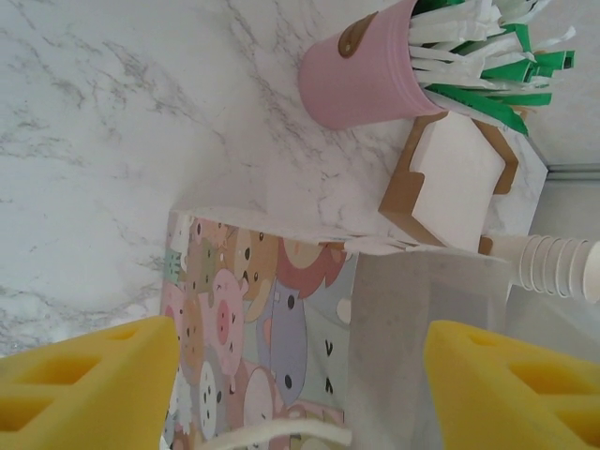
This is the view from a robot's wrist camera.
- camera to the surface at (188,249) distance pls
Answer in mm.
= 300
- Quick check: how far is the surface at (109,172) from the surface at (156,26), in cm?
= 13.9
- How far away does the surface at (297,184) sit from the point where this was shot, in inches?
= 17.1
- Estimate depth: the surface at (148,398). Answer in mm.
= 79
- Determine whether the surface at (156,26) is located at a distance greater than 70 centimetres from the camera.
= no
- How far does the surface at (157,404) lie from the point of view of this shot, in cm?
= 8.4
